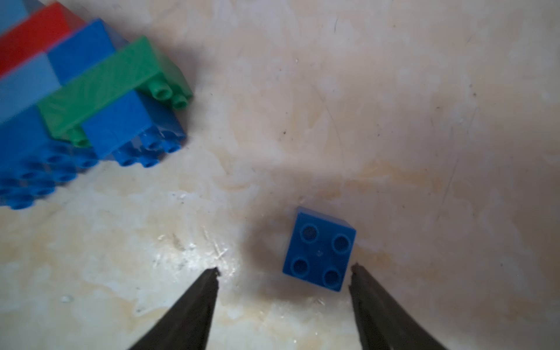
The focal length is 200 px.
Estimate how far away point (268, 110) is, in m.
0.126
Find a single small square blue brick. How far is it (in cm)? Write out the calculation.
Position in the image: (318, 250)
Opposite edges: (290, 241), (349, 257)
Apparent span = √((349 - 290)² + (257 - 241)²) = 61 px
Real span ≈ 3.1 cm
Distance = focal length × real span / apparent span = 200 × 3.1 / 61 = 10.2 cm
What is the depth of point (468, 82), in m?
0.121
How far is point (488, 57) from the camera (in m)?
0.121
